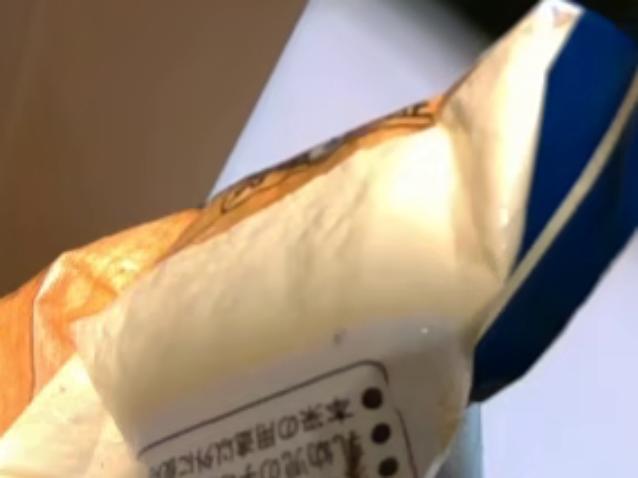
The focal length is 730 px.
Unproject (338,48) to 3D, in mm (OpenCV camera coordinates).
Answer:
(13, -144, 568)

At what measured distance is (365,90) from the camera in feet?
1.84

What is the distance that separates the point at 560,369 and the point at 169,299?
465 mm

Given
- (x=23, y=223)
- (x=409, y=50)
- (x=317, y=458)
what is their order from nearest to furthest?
1. (x=317, y=458)
2. (x=23, y=223)
3. (x=409, y=50)

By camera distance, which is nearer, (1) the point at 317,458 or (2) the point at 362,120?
(1) the point at 317,458

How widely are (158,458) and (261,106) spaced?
21.80 inches

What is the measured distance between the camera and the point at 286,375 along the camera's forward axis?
0.07 metres

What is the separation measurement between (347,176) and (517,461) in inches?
19.69

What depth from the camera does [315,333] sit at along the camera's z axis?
0.07 m

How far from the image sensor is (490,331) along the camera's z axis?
0.07 m

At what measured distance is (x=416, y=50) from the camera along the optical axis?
53.7 cm

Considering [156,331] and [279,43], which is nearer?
[156,331]

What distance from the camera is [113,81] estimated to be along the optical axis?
46.9 cm

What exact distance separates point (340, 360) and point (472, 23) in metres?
0.50

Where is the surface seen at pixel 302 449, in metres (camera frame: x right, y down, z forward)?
(-0.002, 0.021, 0.070)

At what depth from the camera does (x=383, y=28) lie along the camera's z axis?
21.59 inches

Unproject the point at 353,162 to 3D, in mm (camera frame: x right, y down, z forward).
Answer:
(4, -9, 85)

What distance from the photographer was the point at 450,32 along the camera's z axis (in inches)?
21.01

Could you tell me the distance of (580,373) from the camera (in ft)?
1.62

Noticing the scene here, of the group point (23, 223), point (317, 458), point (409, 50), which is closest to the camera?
point (317, 458)

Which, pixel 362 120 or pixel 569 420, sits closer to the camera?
pixel 569 420

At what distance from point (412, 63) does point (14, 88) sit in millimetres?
273
